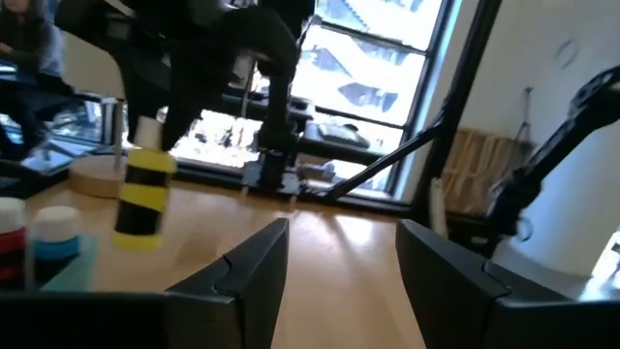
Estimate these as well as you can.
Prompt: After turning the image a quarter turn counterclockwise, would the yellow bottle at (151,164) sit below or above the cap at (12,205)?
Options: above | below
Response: above

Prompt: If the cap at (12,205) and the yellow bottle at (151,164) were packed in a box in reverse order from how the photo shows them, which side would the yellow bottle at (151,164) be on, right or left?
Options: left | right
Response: left

